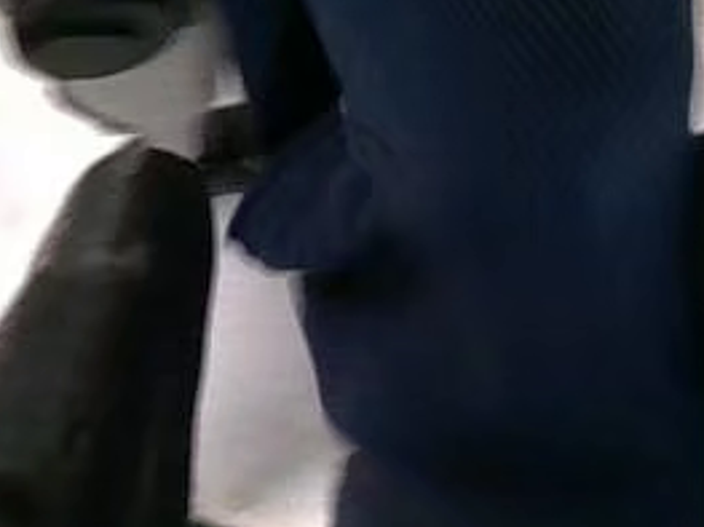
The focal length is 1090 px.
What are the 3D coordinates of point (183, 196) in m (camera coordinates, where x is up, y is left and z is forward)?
(0.005, 0.013, 0.083)

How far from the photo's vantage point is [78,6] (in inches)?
16.58

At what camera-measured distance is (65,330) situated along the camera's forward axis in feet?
0.224

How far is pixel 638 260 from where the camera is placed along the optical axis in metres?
0.087

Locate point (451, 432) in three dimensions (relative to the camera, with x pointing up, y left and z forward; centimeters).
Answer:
(-1.6, -0.9, 10.6)

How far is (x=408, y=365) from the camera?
0.105 meters

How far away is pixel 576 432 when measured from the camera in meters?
0.099

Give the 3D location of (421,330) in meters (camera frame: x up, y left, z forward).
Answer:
(-0.006, -0.006, 0.101)

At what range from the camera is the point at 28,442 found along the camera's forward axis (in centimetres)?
6.1

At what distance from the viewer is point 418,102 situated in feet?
0.273

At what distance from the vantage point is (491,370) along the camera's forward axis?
9.8 centimetres

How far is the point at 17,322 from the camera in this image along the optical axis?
2.74 inches

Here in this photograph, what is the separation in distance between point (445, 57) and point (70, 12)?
0.374 metres
